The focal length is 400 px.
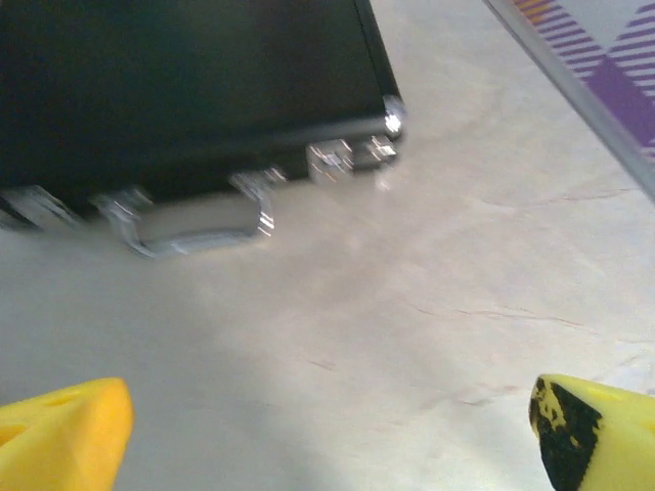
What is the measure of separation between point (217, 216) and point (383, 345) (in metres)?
0.15

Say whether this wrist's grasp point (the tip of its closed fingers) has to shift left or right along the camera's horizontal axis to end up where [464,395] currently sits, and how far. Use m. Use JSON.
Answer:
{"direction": "right", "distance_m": 0.082}

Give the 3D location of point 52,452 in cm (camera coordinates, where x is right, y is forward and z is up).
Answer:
(-4.7, 7.0, -3.6)

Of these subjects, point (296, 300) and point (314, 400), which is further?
point (296, 300)

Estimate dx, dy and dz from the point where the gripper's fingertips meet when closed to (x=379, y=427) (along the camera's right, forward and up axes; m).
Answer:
(0.031, 0.139, -0.069)

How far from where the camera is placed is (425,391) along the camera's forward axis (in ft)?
0.78

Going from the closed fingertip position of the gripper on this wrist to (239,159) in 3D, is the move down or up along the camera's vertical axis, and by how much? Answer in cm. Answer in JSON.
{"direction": "up", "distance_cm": 9.1}

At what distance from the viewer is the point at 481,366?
0.798 feet

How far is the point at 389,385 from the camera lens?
242 millimetres

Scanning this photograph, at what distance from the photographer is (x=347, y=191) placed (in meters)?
0.30

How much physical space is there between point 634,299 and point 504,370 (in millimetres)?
101

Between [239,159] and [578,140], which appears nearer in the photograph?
[239,159]

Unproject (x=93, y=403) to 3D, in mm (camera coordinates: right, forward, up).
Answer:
(-46, 81, -32)

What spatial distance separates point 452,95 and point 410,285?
174 millimetres

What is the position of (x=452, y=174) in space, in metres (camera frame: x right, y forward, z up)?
(0.098, 0.302, 0.055)

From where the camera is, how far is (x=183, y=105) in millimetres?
256

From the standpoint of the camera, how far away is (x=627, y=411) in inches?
2.80

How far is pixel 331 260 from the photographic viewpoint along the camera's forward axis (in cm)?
27.7

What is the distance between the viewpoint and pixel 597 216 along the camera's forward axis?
28.2 cm

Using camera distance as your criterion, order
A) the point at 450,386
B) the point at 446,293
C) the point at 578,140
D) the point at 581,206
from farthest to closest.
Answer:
1. the point at 578,140
2. the point at 581,206
3. the point at 446,293
4. the point at 450,386

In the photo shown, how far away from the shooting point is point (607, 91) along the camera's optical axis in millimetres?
378

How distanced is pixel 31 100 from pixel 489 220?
1.056 feet

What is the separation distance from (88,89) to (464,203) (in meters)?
0.27

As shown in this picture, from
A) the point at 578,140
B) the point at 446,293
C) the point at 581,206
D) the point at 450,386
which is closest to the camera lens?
the point at 450,386

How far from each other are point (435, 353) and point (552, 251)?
0.11 m

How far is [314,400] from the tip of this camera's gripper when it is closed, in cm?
15.8

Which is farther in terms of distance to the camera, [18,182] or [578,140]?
[578,140]
